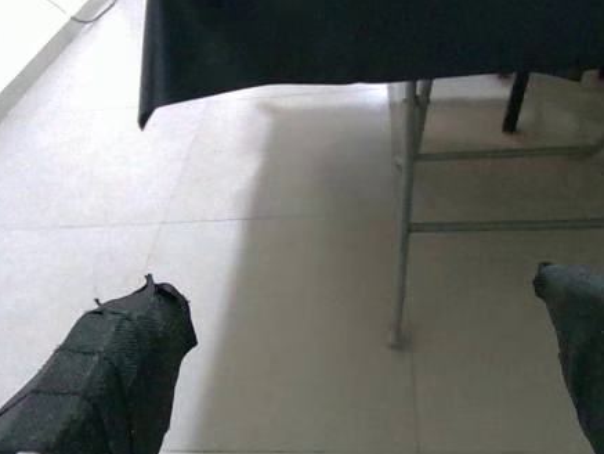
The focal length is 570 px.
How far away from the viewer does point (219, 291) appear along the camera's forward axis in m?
1.149

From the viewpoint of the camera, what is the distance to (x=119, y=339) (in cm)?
7.8

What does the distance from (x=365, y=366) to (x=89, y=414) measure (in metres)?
0.933

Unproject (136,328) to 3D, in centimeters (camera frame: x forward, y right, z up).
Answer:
(8.1, -2.4, -1.4)

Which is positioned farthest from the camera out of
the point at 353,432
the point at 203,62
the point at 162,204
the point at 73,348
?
the point at 162,204

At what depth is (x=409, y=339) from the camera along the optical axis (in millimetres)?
995

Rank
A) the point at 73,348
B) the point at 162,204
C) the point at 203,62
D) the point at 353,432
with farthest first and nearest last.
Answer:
the point at 162,204 → the point at 353,432 → the point at 203,62 → the point at 73,348

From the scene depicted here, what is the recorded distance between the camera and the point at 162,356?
88 mm

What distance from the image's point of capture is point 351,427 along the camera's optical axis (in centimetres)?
89.0

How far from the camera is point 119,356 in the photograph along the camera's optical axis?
0.249ft

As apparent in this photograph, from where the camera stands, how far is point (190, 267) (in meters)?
1.210

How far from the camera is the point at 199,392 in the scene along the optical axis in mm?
970

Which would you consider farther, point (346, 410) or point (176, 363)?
point (346, 410)

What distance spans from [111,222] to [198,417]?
604 millimetres

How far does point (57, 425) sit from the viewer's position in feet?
0.207

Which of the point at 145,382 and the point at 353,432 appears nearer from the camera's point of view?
the point at 145,382

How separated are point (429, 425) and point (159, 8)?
2.344 feet

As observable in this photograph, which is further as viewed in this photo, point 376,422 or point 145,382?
point 376,422

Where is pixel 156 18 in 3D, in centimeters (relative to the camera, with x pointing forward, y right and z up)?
(44.5, -11.1, 16.0)

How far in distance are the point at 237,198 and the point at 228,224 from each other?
0.095 m

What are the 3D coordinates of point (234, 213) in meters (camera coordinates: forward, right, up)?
(1.328, -0.156, 0.030)

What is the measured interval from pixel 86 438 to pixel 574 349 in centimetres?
7.3
